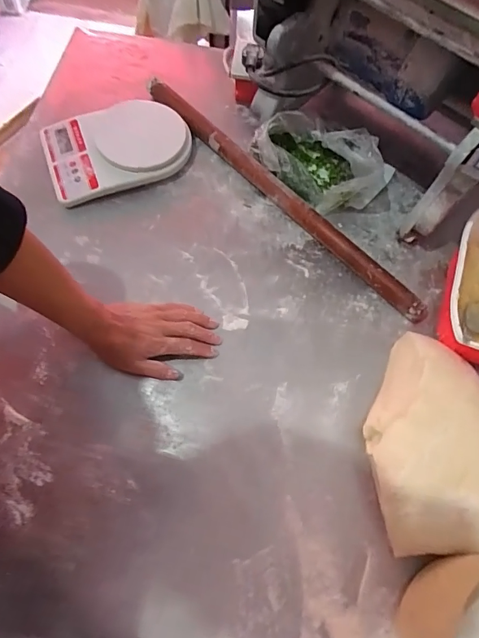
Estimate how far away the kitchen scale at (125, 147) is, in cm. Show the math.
Edges: (48, 170), (189, 128)
Physical size ≈ 22.8 cm
Size in pixels = √((189 - 48)² + (170 - 128)²) = 147 px
Focal length ≈ 410 px
Distance from the camera = focal length × physical size / size in pixels = 410 × 22.8 / 147 = 63.6 cm
